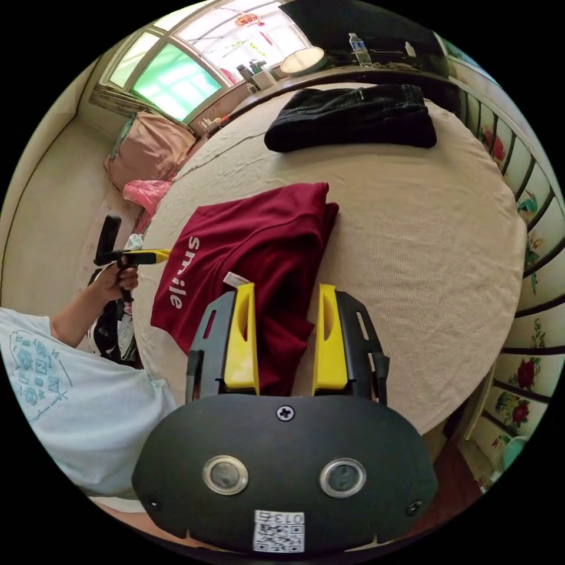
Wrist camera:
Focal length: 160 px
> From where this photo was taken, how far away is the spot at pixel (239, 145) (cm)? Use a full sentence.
The estimated depth of the spot at pixel (239, 145) from the camera is 39.3 cm.
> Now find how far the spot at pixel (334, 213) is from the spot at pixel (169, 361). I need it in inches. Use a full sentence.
The straight-line distance between the spot at pixel (169, 361) and the spot at pixel (334, 213) is 16.8 in.
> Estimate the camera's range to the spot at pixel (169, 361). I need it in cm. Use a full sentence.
The spot at pixel (169, 361) sits 29.7 cm from the camera.
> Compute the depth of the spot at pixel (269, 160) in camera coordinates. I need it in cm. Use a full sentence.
Looking through the camera, the spot at pixel (269, 160) is about 28.9 cm away.
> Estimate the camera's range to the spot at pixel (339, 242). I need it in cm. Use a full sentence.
The spot at pixel (339, 242) sits 18.1 cm from the camera.
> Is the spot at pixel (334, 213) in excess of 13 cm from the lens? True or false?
true
